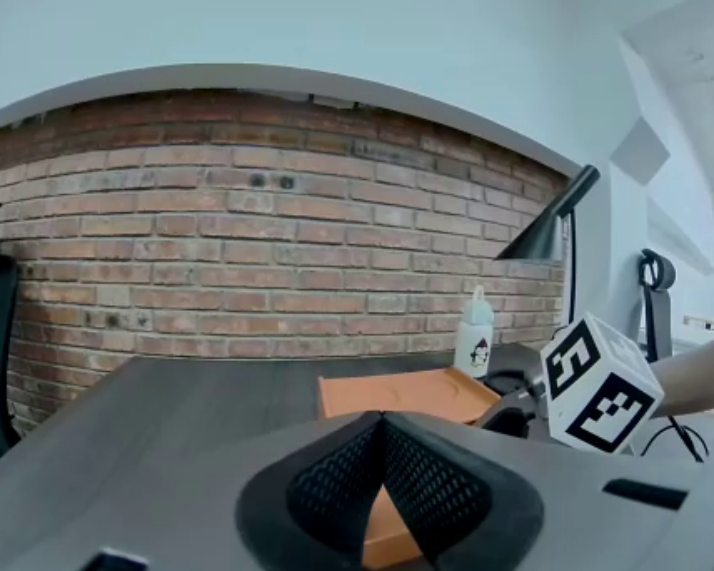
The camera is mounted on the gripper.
Measured from the camera, the spot at (606, 426) is 10.3cm away.
The spot at (593, 438) is at a depth of 10.7cm.
From where the picture was taken, the spot at (292, 266) is about 63.7cm away.
As for the spot at (287, 184) and the spot at (499, 341), the farther away is the spot at (499, 341).
The z-distance from the camera to the spot at (397, 369) is 61.8cm.
The camera is separated from the spot at (574, 189) by 41.4cm.
